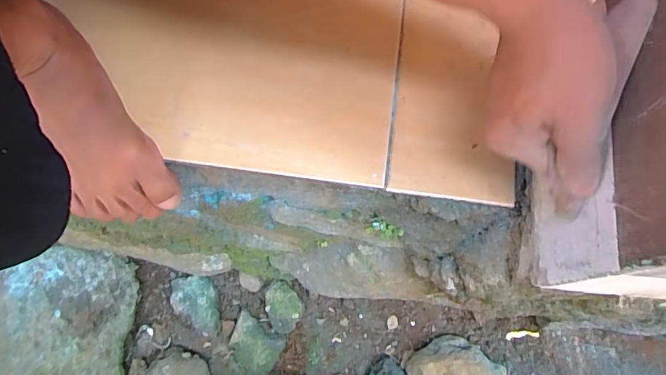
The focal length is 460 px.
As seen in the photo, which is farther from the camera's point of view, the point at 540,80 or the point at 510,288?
the point at 510,288

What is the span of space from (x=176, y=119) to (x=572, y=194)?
31.6 centimetres

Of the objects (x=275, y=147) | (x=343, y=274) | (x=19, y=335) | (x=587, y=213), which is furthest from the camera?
(x=19, y=335)

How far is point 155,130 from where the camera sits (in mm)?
399

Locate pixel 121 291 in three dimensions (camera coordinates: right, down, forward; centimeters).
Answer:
(-33.5, 16.6, 73.8)

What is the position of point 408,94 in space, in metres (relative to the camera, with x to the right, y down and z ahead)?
(0.069, -0.085, 0.425)

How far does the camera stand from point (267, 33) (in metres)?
0.449

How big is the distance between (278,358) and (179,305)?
0.184 metres

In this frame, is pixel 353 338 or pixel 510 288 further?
pixel 353 338

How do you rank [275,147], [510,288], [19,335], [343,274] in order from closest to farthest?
[275,147] → [510,288] → [343,274] → [19,335]

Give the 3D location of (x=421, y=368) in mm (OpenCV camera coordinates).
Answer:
(137, 280, 719)

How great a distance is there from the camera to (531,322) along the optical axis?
777mm

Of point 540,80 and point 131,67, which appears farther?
point 131,67

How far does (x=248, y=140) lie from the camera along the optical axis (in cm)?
40.4

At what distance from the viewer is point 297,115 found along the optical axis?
411mm

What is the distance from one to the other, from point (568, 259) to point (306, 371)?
1.801 feet

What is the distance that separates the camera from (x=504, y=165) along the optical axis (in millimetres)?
406

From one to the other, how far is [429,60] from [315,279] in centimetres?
37.5

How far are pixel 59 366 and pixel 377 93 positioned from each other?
0.630 m

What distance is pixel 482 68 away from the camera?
16.90 inches

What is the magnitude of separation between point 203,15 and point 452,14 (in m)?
0.244

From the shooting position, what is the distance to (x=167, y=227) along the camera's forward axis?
0.541 metres

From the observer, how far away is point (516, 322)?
0.782m
